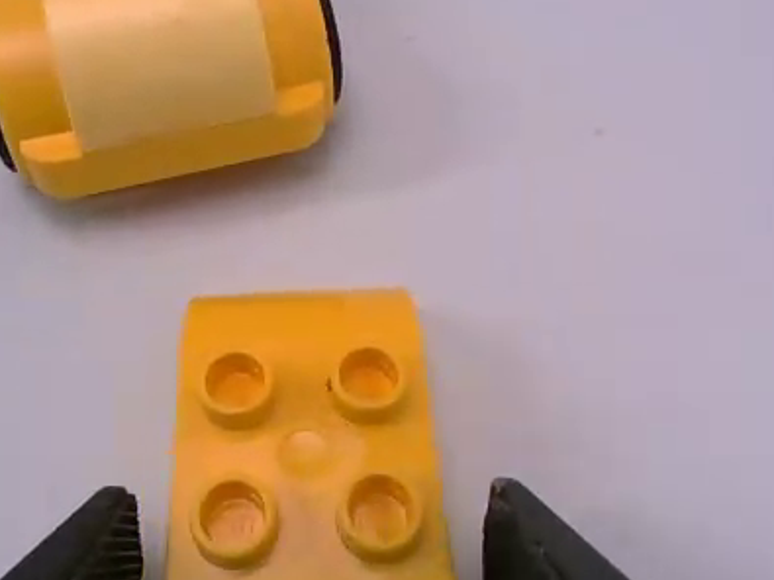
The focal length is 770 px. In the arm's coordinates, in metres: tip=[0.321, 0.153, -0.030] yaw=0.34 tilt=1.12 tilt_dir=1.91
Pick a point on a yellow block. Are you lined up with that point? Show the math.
Yellow block: at (308, 547)
Spot straight below the gripper: (309, 525)
Error right in the picture ≈ -0.001 m
Error up in the picture ≈ -0.005 m
Picture right, in the arm's axes = (cos(yaw), sin(yaw)) = (cos(0.34), sin(0.34)) = (0.943, 0.333)
Picture up, in the arm's axes = (-sin(yaw), cos(yaw)) = (-0.333, 0.943)
Move = error right × picture right + error up × picture up = -0.001 × (0.943, 0.333) + (-0.005) × (-0.333, 0.943) = (0.001, -0.005) m
New position = tip + move = (0.321, 0.153) + (0.001, -0.005) = (0.322, 0.148) m
Length of the move = √(0.001² + (-0.005)²) = 0.005 m
Lined up (within 0.02 m)? 0.005 < 0.02, so yes
